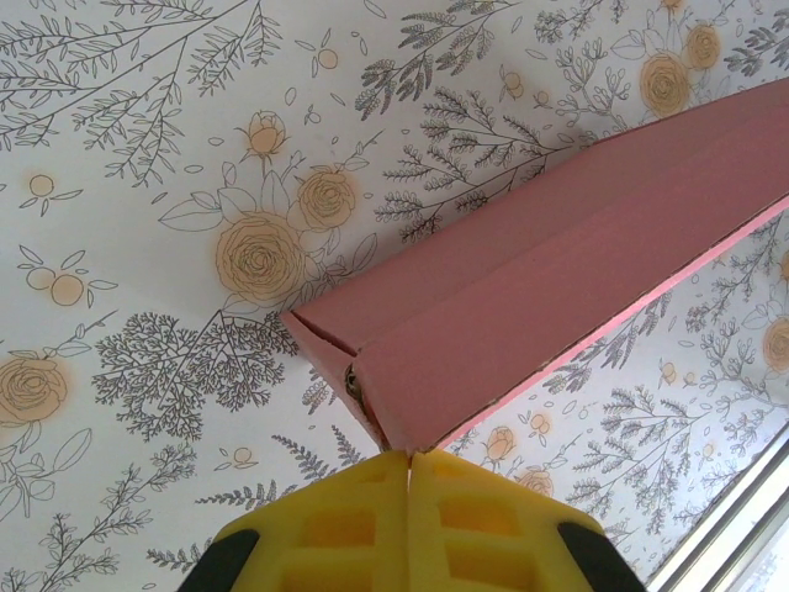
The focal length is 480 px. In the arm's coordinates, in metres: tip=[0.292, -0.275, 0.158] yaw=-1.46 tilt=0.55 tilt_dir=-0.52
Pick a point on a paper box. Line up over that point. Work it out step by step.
Paper box: at (448, 329)
Spot straight below the gripper: (304, 365)
Gap right in the picture ≈ 0.018 m
Gap up in the picture ≈ 0.025 m
Picture right, in the arm's axes = (cos(yaw), sin(yaw)) = (cos(-1.46), sin(-1.46)) = (0.111, -0.994)
Picture up, in the arm's axes = (-sin(yaw), cos(yaw)) = (0.994, 0.111)
Move = gap right * picture right + gap up * picture up = 0.018 * (0.111, -0.994) + 0.025 * (0.994, 0.111) = (0.027, -0.015) m
New position = tip + move = (0.292, -0.275) + (0.027, -0.015) = (0.319, -0.290) m
Distance to move = sqrt(0.027^2 + (-0.015)^2) = 0.031 m
Lined up before the move (within 0.02 m)? 0.031 >= 0.02, so no
